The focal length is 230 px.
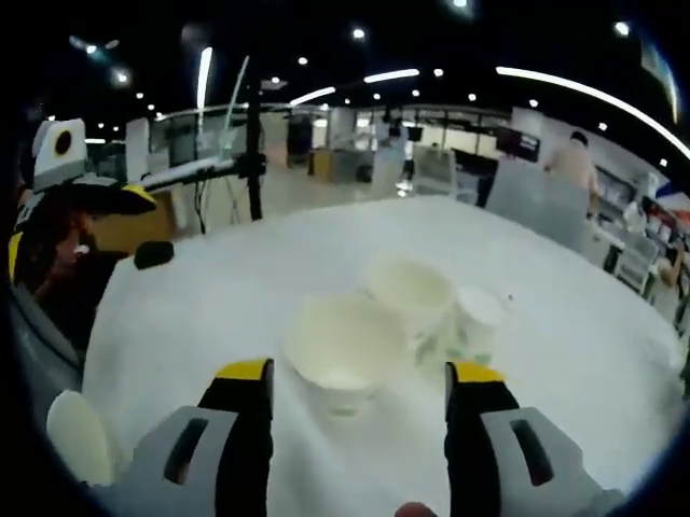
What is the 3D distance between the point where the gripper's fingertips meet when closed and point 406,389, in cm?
8.1

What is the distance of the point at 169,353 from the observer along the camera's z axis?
166 mm

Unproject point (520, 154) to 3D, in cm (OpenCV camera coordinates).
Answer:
(195.6, -128.7, 199.5)

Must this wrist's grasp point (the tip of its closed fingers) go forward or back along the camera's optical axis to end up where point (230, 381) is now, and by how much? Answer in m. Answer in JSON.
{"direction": "back", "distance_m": 0.056}

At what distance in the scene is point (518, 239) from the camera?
0.577 m

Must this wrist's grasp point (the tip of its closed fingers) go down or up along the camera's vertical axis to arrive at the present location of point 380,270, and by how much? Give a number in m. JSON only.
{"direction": "up", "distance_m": 0.048}

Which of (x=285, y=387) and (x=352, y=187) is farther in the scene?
(x=352, y=187)

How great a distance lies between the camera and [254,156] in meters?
0.537

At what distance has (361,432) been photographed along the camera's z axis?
0.453ft

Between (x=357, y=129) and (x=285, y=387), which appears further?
(x=357, y=129)

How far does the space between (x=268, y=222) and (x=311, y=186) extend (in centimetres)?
444.8

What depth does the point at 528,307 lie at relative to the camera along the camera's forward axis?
0.930 ft

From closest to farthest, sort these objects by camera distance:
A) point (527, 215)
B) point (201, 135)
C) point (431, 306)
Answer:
point (431, 306)
point (527, 215)
point (201, 135)

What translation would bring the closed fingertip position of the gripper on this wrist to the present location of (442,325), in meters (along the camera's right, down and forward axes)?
(0.052, -0.008, 0.029)

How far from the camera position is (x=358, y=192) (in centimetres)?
437.7

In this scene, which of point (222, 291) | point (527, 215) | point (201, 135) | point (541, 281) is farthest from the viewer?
point (201, 135)

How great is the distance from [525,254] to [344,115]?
240.14 inches

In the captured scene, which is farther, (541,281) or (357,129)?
(357,129)

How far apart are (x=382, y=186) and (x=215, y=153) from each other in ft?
15.713

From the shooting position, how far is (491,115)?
3.874m

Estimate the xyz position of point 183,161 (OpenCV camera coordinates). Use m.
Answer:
(-4.514, -2.644, 4.276)

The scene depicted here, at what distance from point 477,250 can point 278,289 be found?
0.414 metres

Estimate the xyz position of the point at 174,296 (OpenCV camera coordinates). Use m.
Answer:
(-0.255, 0.049, 0.242)

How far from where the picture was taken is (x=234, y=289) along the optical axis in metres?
0.278

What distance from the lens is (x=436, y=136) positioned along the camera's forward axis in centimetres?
505.5

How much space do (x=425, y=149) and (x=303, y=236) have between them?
1.782 metres

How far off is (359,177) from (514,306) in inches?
210.22
